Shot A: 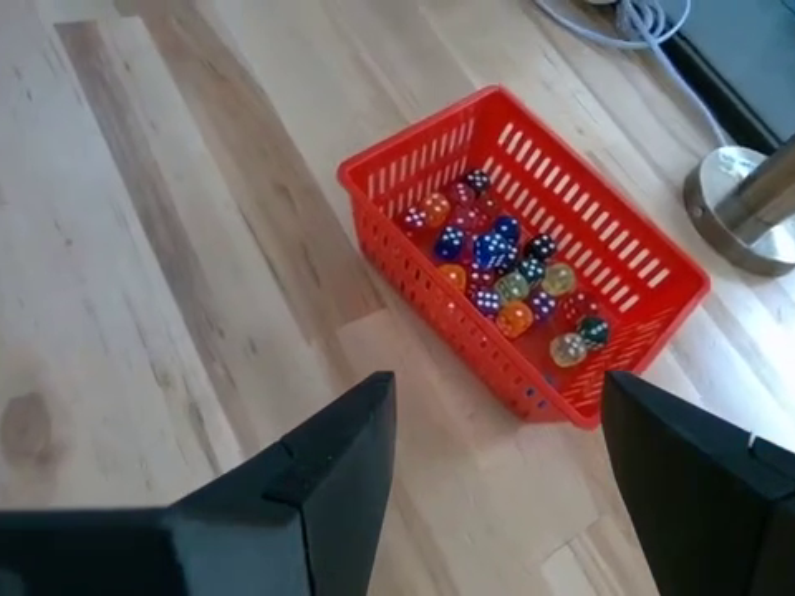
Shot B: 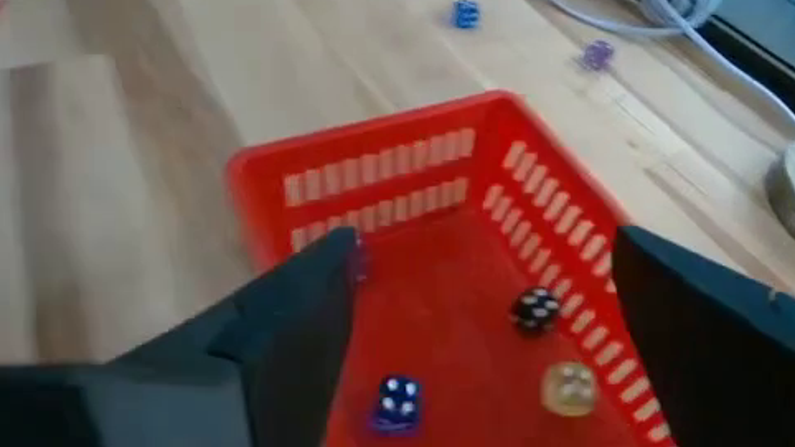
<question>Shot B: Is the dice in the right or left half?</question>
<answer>Right</answer>
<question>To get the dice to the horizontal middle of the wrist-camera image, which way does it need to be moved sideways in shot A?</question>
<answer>Left</answer>
